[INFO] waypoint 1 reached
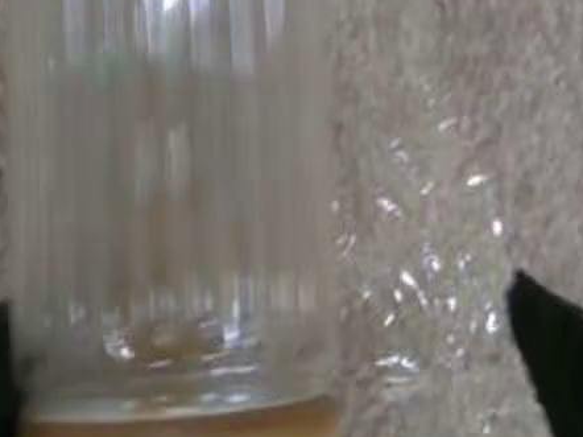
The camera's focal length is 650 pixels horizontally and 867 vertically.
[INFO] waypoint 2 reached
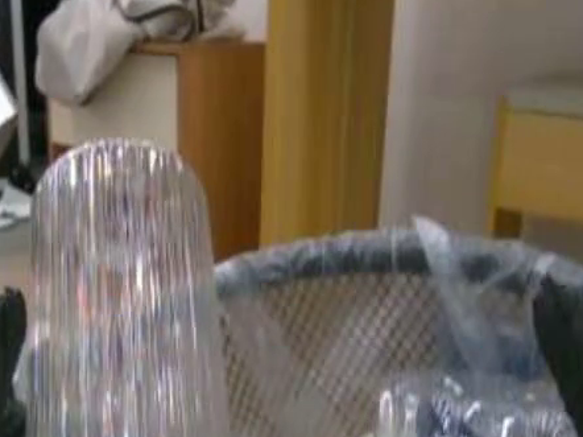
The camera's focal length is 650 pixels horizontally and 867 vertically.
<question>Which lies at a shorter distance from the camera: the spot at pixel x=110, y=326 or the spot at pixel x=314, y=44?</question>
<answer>Closer: the spot at pixel x=110, y=326</answer>
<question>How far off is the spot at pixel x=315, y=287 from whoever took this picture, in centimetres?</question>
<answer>Close to 22.4 cm.</answer>
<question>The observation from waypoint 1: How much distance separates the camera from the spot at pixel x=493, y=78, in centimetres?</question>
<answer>17.3 cm from the camera.</answer>
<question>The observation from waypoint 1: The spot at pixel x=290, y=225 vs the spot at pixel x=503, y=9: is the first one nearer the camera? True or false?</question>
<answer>true</answer>
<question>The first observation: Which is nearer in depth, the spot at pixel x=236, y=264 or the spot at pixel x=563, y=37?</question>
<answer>It looks like the spot at pixel x=236, y=264 is nearer.</answer>
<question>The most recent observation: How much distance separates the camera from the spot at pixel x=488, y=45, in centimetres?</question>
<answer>136.5 cm from the camera.</answer>
